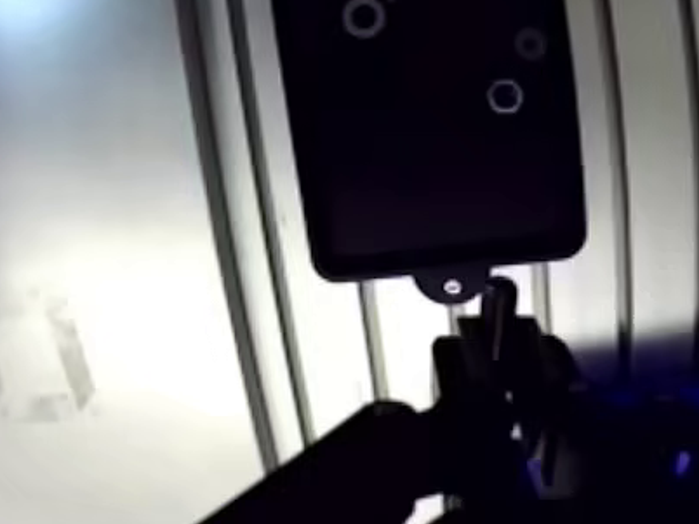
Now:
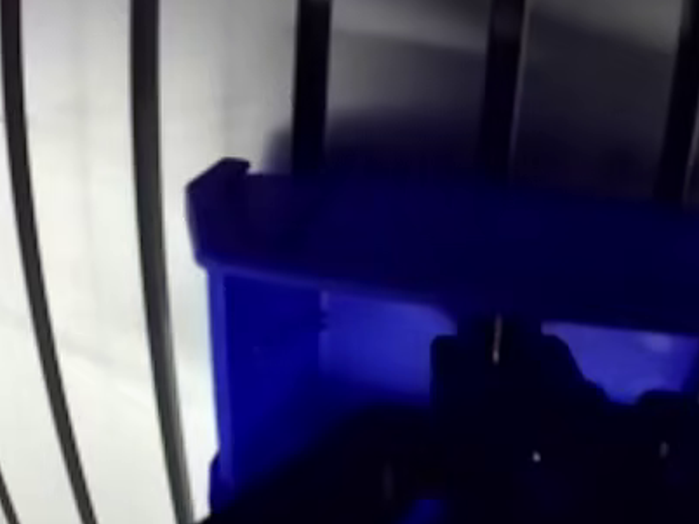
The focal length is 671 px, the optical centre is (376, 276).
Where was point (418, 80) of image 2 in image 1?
[591, 360]
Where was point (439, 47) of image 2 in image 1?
[599, 346]
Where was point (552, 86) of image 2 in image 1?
[646, 350]
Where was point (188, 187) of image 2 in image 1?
hidden
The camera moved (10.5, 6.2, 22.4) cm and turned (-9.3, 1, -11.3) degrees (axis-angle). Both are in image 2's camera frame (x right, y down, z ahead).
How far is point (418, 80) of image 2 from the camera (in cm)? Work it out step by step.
In image 1: (591, 360)
Lens distortion: too large to triangulate
Estimated depth ≈ 16.8 cm
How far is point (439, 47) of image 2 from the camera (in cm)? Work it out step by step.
In image 1: (599, 346)
Lens distortion: too large to triangulate
Estimated depth ≈ 16.4 cm
